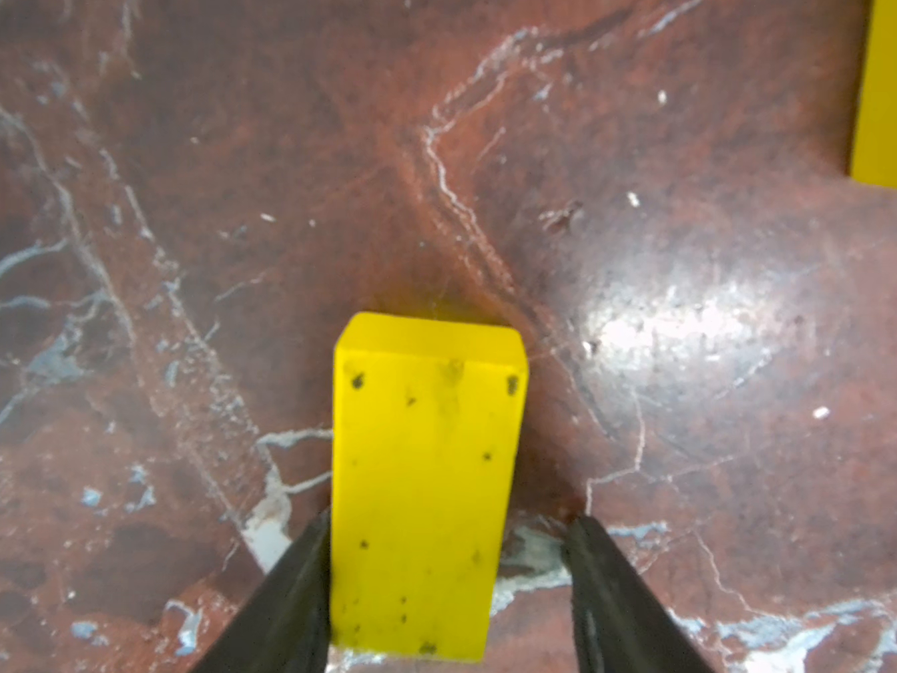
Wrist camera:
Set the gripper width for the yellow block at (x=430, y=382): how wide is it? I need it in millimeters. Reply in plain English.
Edge to edge, the yellow block at (x=430, y=382) spans 29 millimeters.

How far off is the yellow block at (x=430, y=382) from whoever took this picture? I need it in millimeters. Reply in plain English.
The yellow block at (x=430, y=382) lies at roughly 69 millimeters from the camera.

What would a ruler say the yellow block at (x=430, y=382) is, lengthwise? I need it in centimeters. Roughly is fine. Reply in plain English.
The longest visible dimension of the yellow block at (x=430, y=382) is 6 centimeters.

